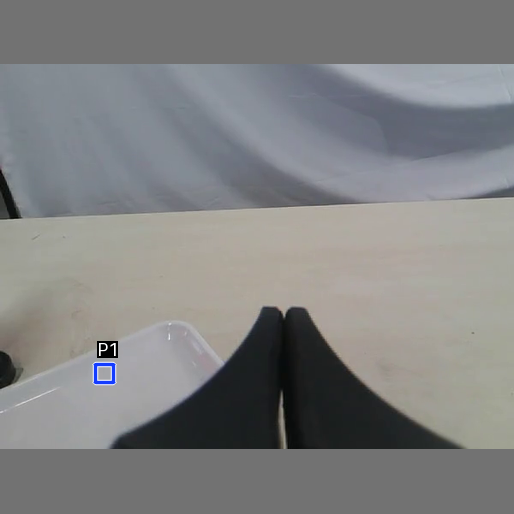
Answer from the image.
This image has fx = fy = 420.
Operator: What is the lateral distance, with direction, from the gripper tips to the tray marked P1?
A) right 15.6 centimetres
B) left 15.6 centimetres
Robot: B) left 15.6 centimetres
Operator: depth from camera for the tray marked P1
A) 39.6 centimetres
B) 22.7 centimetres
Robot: A) 39.6 centimetres
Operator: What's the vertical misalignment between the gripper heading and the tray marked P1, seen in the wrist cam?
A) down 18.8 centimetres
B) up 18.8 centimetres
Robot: A) down 18.8 centimetres
